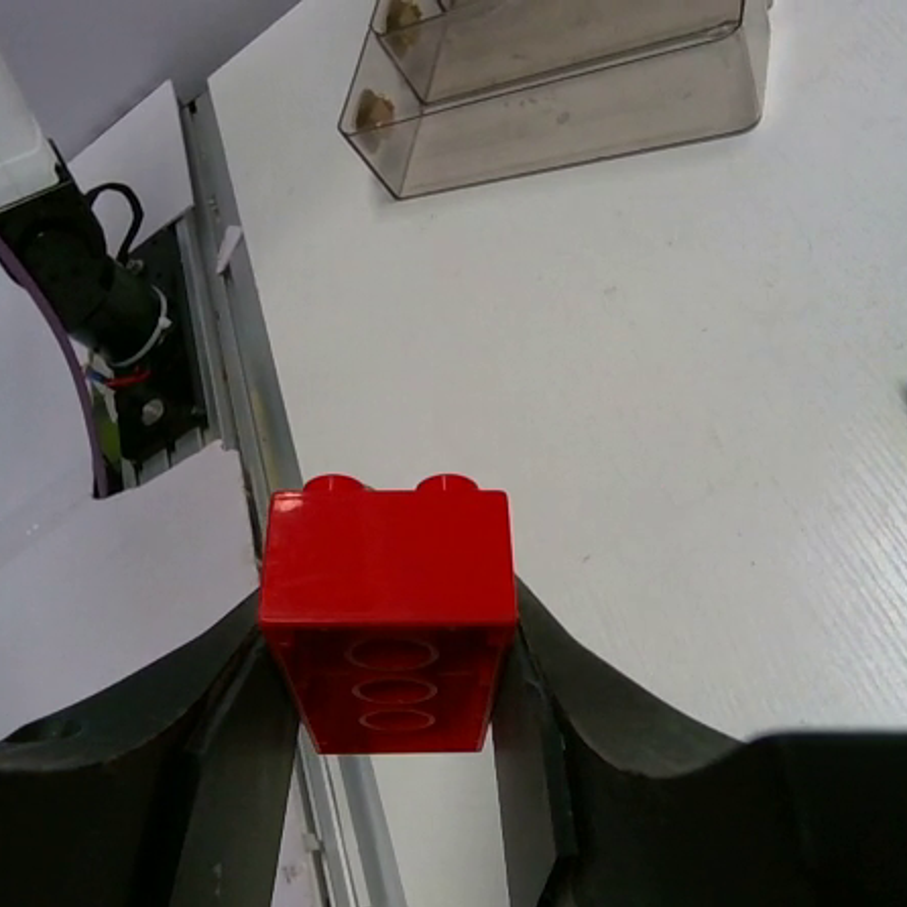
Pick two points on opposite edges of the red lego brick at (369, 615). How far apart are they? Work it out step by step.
Real size ≈ 3.2 cm
Endpoints: (259, 615), (517, 615)
Size in pixels = 517 - 259 = 258 px
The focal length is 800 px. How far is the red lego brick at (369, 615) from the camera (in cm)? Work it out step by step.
Distance = focal length × real size / size in pixels = 800 × 3.2 / 258 = 9.9 cm
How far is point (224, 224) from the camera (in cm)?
61.9
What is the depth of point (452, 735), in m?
0.14
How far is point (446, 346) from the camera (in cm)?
45.4
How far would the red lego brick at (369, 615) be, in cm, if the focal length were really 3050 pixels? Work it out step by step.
Distance = focal length × real size / size in pixels = 3050 × 3.2 / 258 = 37.8 cm
